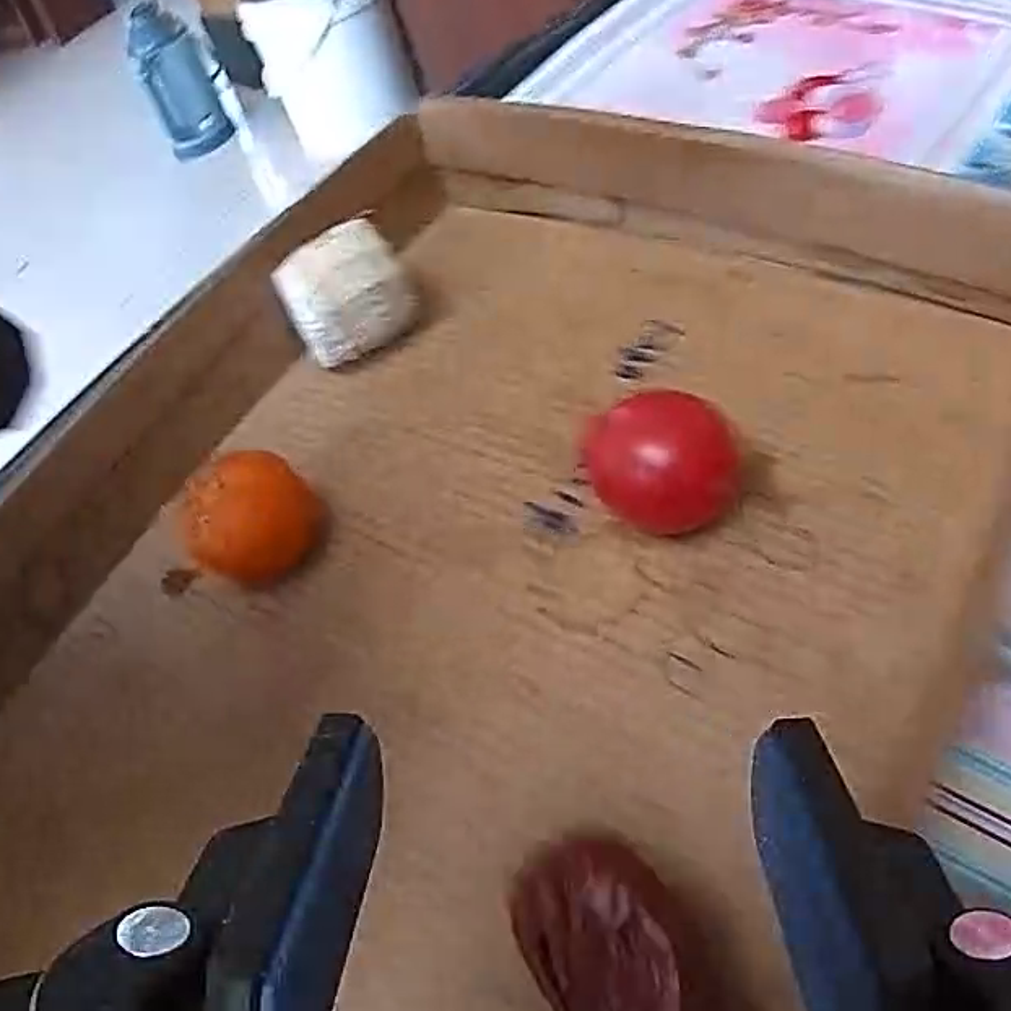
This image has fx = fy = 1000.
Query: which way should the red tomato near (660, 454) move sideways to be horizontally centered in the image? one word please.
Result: left
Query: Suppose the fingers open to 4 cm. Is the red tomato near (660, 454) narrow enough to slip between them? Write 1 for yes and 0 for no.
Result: 1
